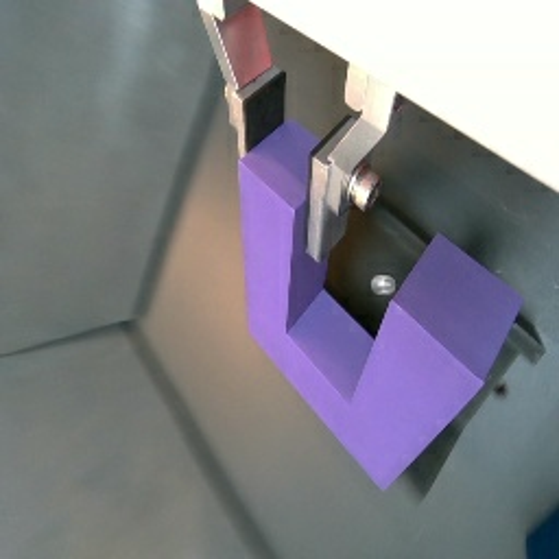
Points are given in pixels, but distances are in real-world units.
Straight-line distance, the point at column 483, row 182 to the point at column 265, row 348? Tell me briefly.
It's about 14.2 cm.

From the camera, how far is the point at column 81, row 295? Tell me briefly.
Close to 35.0 cm.

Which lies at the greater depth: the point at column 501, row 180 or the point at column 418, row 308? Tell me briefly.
Farther: the point at column 501, row 180

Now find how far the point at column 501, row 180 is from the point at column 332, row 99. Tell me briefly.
Estimated: 11.2 cm.

